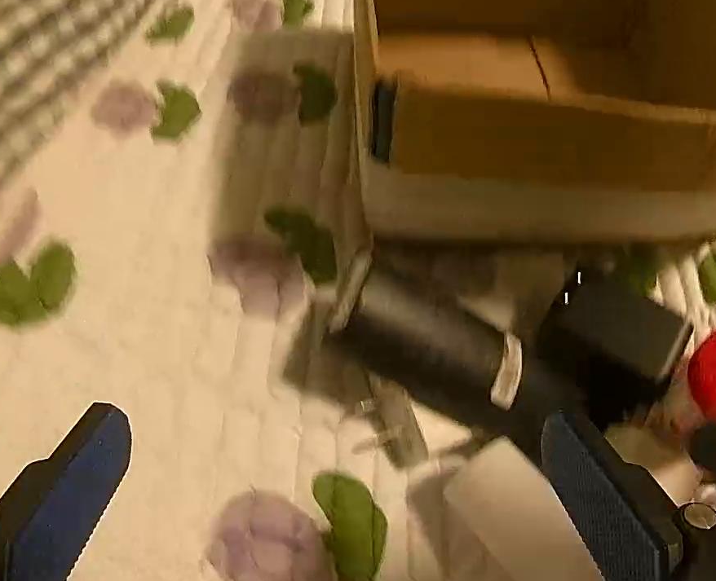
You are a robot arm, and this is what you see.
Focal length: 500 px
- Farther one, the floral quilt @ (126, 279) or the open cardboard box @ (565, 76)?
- My answer is the open cardboard box.
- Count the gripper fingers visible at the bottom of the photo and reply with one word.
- Two
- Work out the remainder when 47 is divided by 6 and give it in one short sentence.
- The remainder is 5.
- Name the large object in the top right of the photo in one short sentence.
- It is an open cardboard box.
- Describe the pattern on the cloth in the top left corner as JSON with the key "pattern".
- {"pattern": "checked"}
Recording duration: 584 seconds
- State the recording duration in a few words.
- 584 seconds
